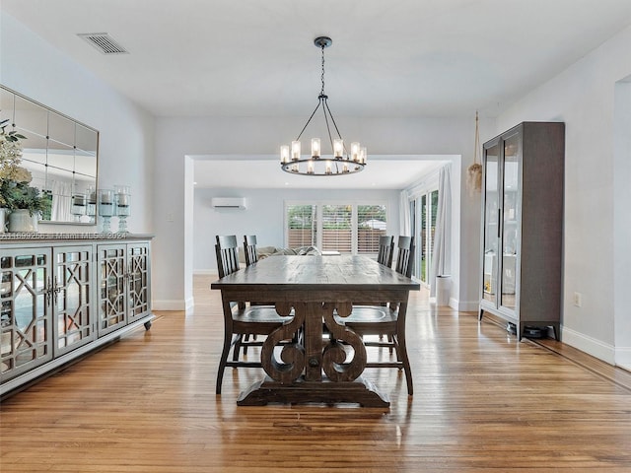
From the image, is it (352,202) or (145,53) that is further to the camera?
(352,202)

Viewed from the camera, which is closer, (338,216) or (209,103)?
(209,103)

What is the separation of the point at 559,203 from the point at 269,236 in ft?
24.4

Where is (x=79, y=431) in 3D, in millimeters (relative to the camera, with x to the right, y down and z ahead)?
(-1141, 941, 1888)

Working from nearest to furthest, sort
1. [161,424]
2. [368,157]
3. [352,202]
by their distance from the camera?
[161,424]
[368,157]
[352,202]

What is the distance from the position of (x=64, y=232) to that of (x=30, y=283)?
3.45 ft

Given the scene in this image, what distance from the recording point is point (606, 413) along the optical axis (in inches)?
82.0

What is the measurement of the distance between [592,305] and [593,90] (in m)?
1.73

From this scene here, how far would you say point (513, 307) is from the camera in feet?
12.0

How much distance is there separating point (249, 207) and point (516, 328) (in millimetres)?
7560

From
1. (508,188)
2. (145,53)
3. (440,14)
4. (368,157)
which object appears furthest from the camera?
(368,157)

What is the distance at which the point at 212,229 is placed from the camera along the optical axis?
395 inches

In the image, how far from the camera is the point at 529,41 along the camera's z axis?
2967 mm

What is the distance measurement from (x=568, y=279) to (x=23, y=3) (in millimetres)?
4588

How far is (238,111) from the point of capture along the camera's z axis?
4.69m

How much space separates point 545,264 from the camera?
11.7 feet

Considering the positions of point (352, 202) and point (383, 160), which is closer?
point (383, 160)

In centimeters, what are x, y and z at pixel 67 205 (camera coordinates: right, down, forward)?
(-203, -25, 320)

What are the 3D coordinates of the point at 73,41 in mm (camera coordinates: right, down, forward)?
(-1858, -1495, 3000)

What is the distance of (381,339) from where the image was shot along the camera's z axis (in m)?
3.36

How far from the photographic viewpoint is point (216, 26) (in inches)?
109

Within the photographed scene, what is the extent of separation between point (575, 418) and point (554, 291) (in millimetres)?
1776

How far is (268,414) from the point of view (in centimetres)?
205
